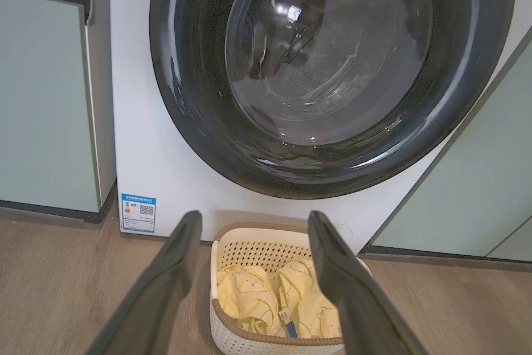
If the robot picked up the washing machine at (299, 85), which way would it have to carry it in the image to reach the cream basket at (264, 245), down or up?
Down.
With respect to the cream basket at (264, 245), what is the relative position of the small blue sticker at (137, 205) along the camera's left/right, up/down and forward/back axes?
Left: 0.262m, up: 0.089m and back: 0.032m.
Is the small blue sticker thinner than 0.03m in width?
Nope.
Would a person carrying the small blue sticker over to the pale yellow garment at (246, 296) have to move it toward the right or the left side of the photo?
Right.
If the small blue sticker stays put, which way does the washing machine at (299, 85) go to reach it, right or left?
Left.
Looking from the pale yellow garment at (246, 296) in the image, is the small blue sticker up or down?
Up.
